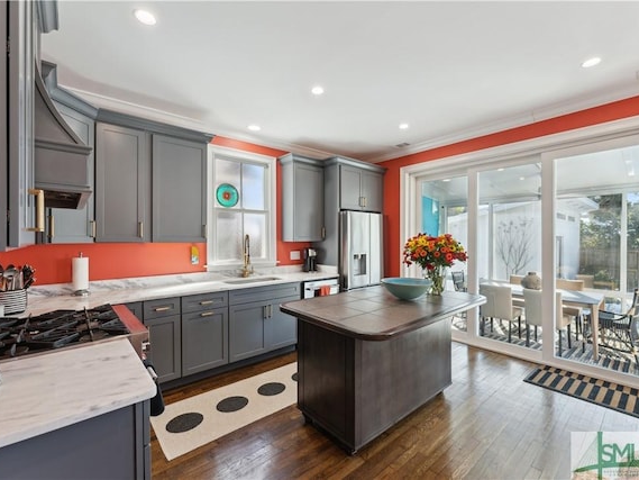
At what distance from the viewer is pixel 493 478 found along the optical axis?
171cm

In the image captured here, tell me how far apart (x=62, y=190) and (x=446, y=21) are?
7.59 feet

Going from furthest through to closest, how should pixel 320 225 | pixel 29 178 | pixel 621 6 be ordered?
pixel 320 225 > pixel 621 6 > pixel 29 178

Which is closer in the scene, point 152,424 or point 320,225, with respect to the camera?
point 152,424

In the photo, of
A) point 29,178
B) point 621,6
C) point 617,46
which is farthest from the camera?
point 617,46

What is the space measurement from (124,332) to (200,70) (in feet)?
6.54

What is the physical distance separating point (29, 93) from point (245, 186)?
286cm

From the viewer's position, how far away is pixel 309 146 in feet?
14.4

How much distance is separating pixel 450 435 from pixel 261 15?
3.05 metres

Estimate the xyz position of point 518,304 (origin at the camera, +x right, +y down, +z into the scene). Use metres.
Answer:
(2.38, 0.77, 3.48)

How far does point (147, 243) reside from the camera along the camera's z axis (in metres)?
3.14

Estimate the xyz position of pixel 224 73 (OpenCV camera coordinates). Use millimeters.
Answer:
(-774, -1353, 2437)

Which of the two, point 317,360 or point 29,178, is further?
point 317,360

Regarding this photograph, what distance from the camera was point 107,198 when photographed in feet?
8.88

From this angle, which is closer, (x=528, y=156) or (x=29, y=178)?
(x=29, y=178)

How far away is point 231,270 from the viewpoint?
12.5 feet

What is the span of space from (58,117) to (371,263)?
12.2 ft

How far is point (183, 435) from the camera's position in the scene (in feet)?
6.97

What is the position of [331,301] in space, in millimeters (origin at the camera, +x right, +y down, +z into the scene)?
(101, 489, 2346)

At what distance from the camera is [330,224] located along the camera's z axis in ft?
14.1

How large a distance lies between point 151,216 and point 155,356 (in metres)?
1.31

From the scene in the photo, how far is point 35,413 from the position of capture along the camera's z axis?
0.91m

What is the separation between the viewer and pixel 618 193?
9.21ft
